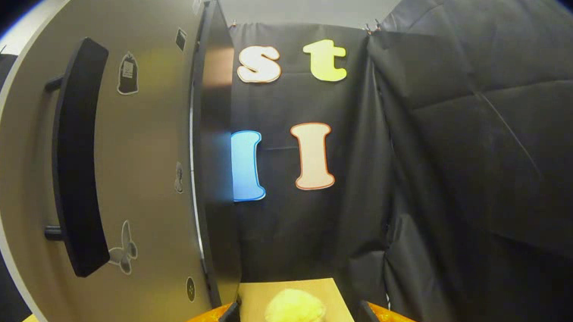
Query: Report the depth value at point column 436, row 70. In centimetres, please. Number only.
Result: 57.2
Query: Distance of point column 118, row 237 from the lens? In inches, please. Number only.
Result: 6.4
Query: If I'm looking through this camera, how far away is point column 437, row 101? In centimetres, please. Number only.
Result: 58.5
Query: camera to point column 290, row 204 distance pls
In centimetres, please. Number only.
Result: 93.0
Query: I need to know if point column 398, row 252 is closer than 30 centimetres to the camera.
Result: no
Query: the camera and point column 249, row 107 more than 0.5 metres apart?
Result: yes
